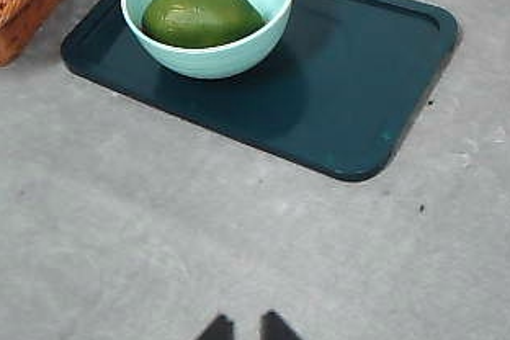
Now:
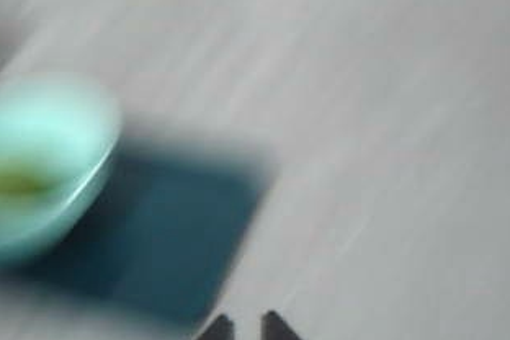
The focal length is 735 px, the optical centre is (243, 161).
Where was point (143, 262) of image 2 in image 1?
[324, 105]
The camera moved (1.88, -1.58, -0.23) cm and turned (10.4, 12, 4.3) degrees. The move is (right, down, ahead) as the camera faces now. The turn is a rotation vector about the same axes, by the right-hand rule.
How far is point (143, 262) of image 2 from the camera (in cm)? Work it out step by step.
Match in image 1: (324, 105)
Lens distortion: small
Without the rotation = (324, 105) rotated by (-10.4, -12, -4.3) degrees = (170, 239)
Shift in x = 170 − 143 = 27 px
Pixels from centre = 170 − 243 = -73 px
Depth = (focal length × move right − pixels from centre × move ahead) / shift = (735 × 1.88 − (-73) × (-0.23)) / 27 = (1381.8 − 16.79) / 27 = 1365.01 / 27 = 50.6 cm
